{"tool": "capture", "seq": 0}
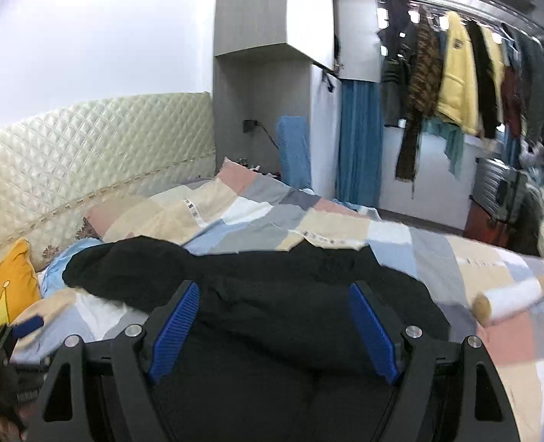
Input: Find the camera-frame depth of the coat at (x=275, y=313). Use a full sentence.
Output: In camera coordinates, the coat at (x=275, y=313) has a depth of 32.5 cm.
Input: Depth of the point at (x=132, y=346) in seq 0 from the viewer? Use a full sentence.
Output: The camera is separated from the point at (x=132, y=346) in seq 0 by 6.1 cm.
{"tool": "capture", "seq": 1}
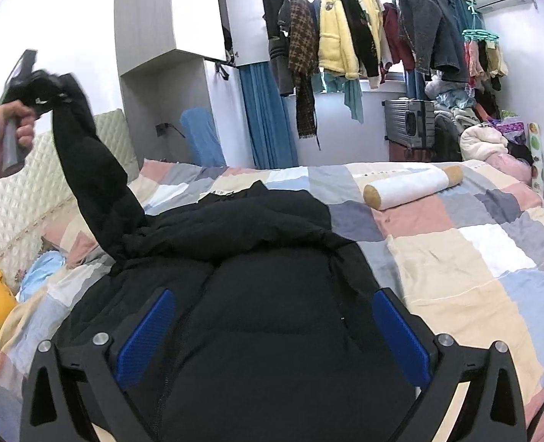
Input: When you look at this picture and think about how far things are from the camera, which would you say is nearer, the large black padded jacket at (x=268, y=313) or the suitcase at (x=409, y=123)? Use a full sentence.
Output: The nearer to the camera, of the large black padded jacket at (x=268, y=313) and the suitcase at (x=409, y=123), is the large black padded jacket.
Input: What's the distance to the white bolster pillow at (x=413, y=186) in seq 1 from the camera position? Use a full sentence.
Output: Seen from the camera, the white bolster pillow at (x=413, y=186) in seq 1 lies at a depth of 55.6 cm.
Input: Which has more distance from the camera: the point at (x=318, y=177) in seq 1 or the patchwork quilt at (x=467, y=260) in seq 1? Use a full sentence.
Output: In terms of distance to the camera, between the patchwork quilt at (x=467, y=260) in seq 1 and the point at (x=318, y=177) in seq 1 the larger belongs to the point at (x=318, y=177) in seq 1.
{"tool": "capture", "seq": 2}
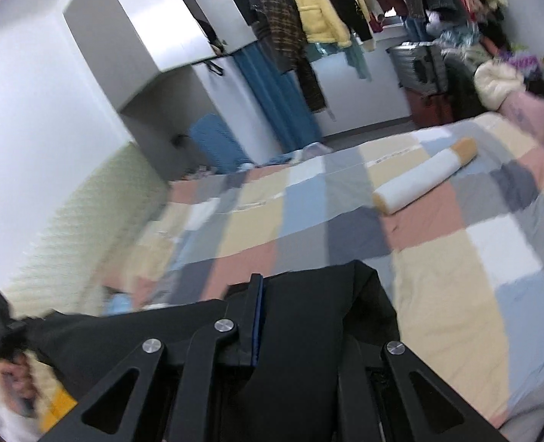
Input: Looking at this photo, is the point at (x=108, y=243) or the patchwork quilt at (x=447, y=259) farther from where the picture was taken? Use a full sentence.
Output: Of the point at (x=108, y=243) and the patchwork quilt at (x=447, y=259), the one farther from the camera is the point at (x=108, y=243).
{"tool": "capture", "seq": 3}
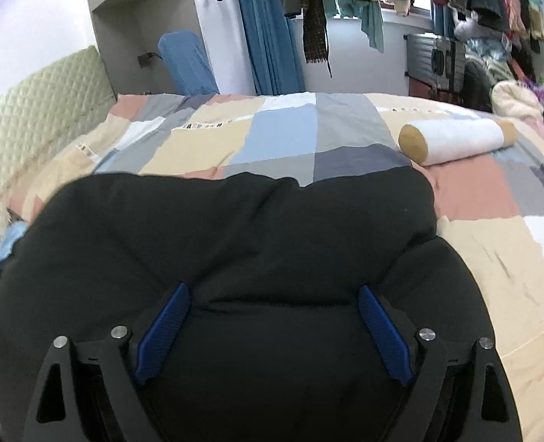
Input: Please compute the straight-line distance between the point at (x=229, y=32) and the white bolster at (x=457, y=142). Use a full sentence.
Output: A string stretched from the point at (x=229, y=32) to the white bolster at (x=457, y=142) would measure 165.4 cm.
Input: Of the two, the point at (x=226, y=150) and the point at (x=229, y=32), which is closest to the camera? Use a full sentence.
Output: Between the point at (x=229, y=32) and the point at (x=226, y=150), the nearer to the camera turns out to be the point at (x=226, y=150).
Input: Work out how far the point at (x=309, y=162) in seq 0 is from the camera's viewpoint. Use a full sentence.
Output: The distance between the lens and the point at (x=309, y=162) in seq 0 is 136.6 cm.
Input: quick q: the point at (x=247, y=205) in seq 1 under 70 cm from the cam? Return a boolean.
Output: True
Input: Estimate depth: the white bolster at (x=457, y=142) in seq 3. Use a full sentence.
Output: The camera is separated from the white bolster at (x=457, y=142) in seq 3 by 29.3 cm.
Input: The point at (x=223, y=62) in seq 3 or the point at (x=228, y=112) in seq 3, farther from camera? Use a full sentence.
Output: Depth comparison of the point at (x=223, y=62) in seq 3 and the point at (x=228, y=112) in seq 3: the farther is the point at (x=223, y=62) in seq 3.
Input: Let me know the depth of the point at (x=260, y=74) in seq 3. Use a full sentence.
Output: Along the camera's viewing axis, the point at (x=260, y=74) in seq 3 is 176.6 cm out.
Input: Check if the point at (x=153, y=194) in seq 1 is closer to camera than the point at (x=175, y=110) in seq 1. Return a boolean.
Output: True
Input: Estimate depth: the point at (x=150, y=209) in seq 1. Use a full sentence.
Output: Seen from the camera, the point at (x=150, y=209) in seq 1 lies at a depth of 85.7 cm.
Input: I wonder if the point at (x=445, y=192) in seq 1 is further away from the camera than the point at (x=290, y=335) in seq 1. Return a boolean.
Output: True
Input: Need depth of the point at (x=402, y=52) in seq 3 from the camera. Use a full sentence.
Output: The point at (x=402, y=52) in seq 3 sits 140.3 cm from the camera.
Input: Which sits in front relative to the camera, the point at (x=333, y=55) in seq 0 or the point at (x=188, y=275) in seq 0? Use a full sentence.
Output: The nearer to the camera, of the point at (x=333, y=55) in seq 0 and the point at (x=188, y=275) in seq 0, is the point at (x=188, y=275) in seq 0.
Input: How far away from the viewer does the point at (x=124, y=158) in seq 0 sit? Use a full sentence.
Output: Seen from the camera, the point at (x=124, y=158) in seq 0 lies at a depth of 80.1 cm.
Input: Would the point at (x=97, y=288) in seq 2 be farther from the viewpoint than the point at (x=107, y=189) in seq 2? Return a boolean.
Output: False
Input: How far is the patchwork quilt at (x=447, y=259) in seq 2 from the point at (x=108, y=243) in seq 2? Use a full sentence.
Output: In the real scene, the patchwork quilt at (x=447, y=259) in seq 2 and the point at (x=108, y=243) in seq 2 are separated by 138.7 cm, point to point.
